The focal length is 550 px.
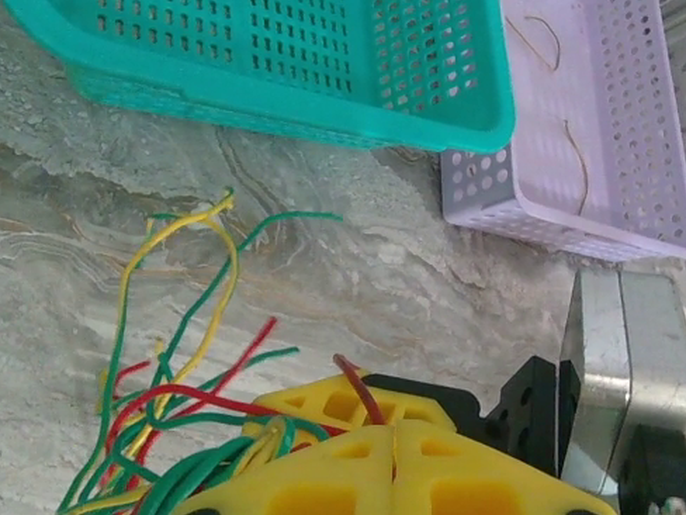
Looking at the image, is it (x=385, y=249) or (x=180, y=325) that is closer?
(x=180, y=325)

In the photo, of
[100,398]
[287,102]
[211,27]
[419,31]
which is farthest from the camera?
[419,31]

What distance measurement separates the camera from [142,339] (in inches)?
11.44

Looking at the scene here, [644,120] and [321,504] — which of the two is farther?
[644,120]

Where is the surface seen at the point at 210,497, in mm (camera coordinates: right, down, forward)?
(-16, 29, 68)

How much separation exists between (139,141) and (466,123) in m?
0.190

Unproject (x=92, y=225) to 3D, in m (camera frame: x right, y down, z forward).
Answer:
(-0.127, -0.016, 0.289)

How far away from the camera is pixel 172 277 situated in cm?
30.5

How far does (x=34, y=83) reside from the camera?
0.941 feet

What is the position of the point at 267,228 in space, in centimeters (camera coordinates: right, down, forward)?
(-4.5, -1.8, 34.1)

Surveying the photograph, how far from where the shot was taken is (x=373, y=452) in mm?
79

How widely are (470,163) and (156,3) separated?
22.8cm

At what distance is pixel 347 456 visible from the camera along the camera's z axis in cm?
7.9

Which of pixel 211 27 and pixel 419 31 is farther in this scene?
pixel 419 31

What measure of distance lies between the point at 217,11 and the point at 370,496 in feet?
1.132

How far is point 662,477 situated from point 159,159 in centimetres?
28.2

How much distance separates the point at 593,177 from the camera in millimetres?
548

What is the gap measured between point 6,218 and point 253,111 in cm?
13.2

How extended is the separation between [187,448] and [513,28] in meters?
0.467

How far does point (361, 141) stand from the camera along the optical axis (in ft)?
1.163

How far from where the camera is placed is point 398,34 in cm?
38.5

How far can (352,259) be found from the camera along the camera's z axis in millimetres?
370

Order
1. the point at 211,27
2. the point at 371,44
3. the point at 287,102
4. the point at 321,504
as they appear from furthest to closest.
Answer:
1. the point at 371,44
2. the point at 211,27
3. the point at 287,102
4. the point at 321,504
